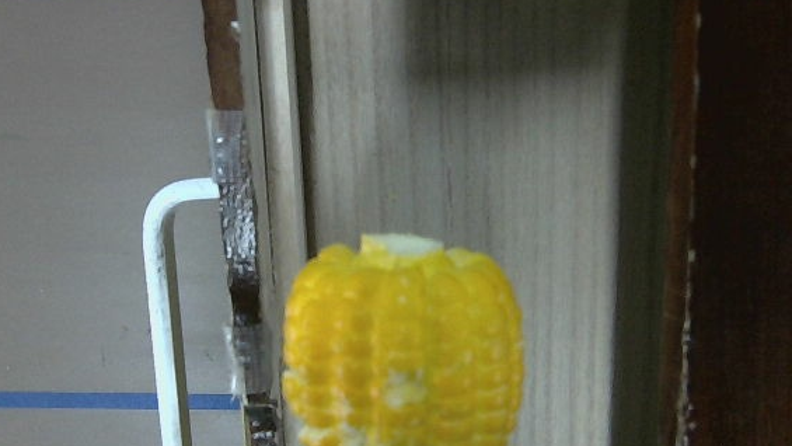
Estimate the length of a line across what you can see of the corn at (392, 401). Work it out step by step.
Actual span ≈ 4.3 cm
Edges: (288, 401), (519, 401)
Span in the image = 519 - 288 = 231 px
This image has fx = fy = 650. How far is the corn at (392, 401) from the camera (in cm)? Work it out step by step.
Depth = focal length * actual span / span in the image = 650 * 4.3 / 231 = 12.1 cm
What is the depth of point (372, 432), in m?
0.12
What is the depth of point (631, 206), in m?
0.25
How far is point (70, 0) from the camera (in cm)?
35.5
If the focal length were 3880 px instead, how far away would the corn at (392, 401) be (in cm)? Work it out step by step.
Depth = focal length * actual span / span in the image = 3880 * 4.3 / 231 = 72.2 cm
